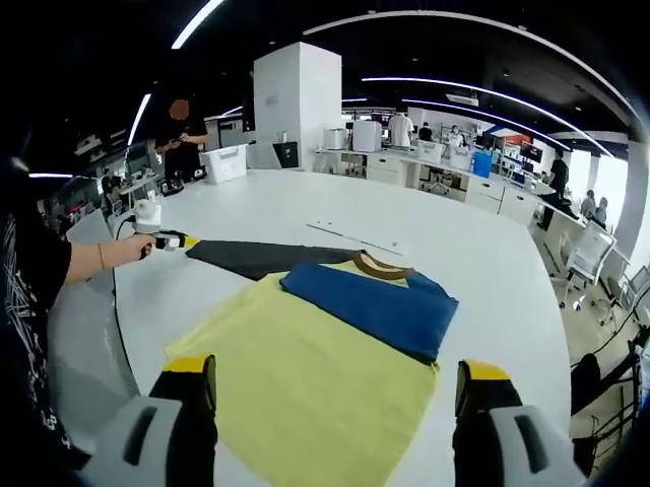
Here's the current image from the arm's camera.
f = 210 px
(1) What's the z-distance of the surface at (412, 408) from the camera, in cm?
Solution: 20.2
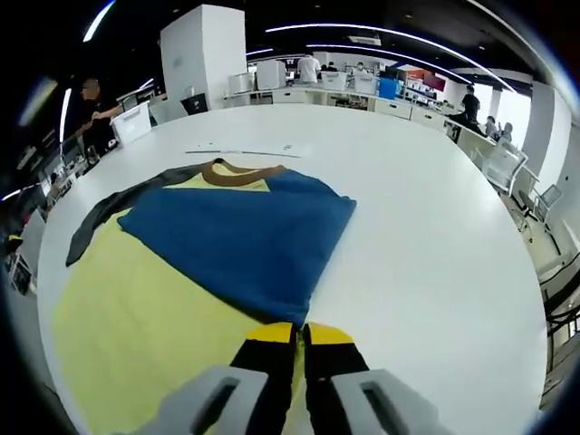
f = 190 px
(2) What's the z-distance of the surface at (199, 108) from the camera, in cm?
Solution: 186.5
